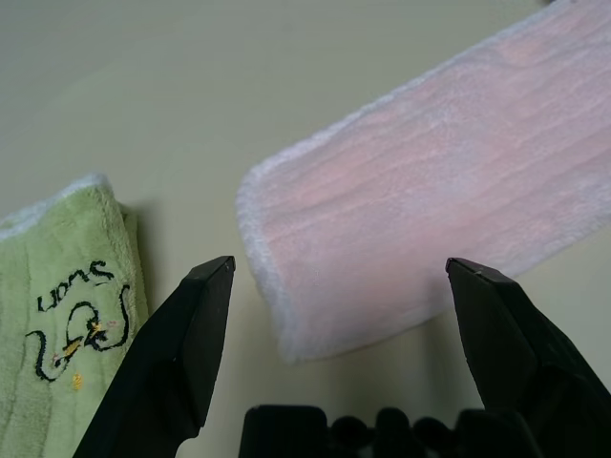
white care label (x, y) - Not in view
camera depth of point (68,158) - 28 cm
real distance point (411,164) to the green towel at (52,334) - 19 cm
